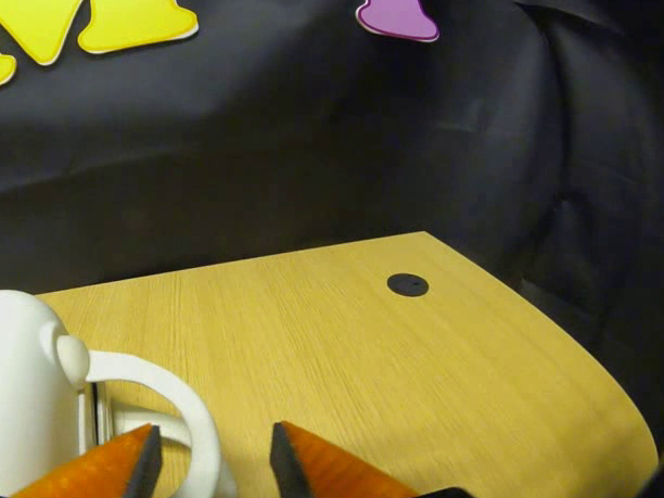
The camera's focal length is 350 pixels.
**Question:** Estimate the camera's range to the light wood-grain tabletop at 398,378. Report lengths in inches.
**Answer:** roughly 11.3 in

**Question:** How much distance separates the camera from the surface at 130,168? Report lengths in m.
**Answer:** roughly 0.350 m

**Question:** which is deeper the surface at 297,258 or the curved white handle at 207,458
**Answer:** the surface at 297,258

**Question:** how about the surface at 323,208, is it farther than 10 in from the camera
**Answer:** yes

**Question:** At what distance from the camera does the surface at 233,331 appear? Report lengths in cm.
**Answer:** roughly 33.0 cm

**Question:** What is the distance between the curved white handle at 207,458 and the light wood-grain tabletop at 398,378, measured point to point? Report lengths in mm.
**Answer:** roughly 204 mm

